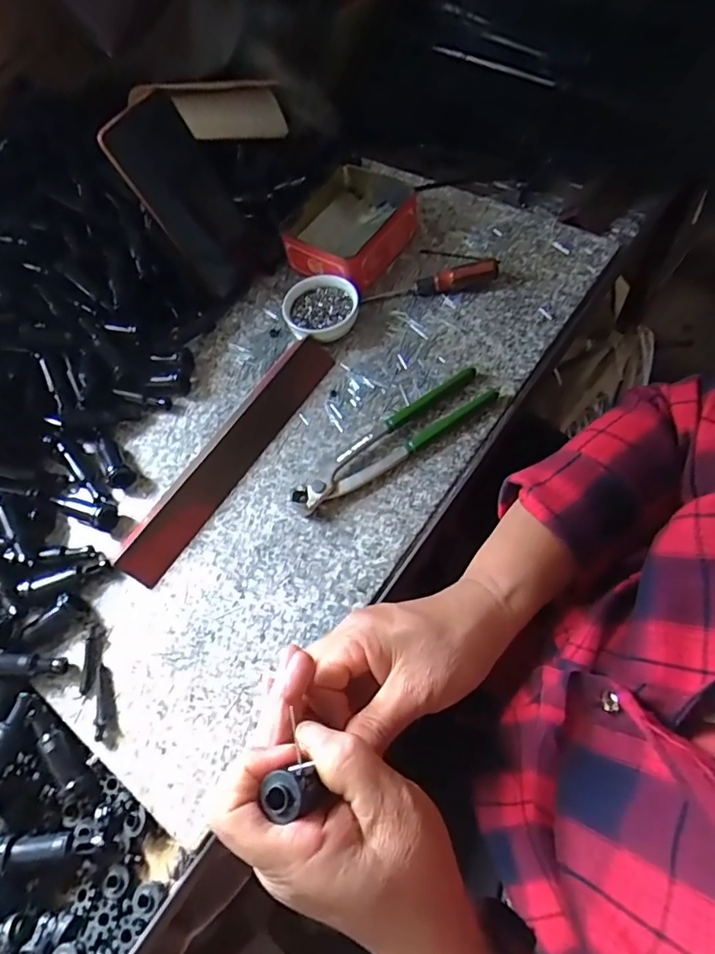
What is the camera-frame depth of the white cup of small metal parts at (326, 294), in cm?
50.9
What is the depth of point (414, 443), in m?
0.436
